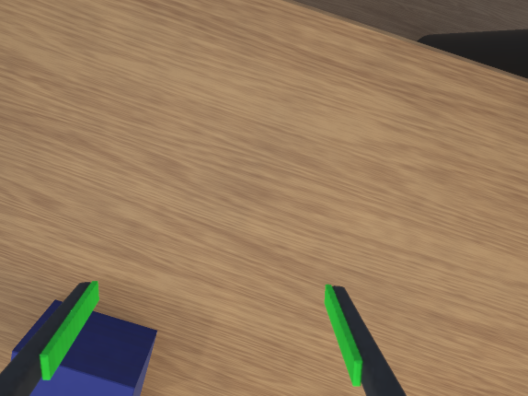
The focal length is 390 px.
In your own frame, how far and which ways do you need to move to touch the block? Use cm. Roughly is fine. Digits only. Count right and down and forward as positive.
(-8, 10, 9)
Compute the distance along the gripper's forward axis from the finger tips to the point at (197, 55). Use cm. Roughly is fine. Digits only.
11
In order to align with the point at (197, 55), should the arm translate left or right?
left
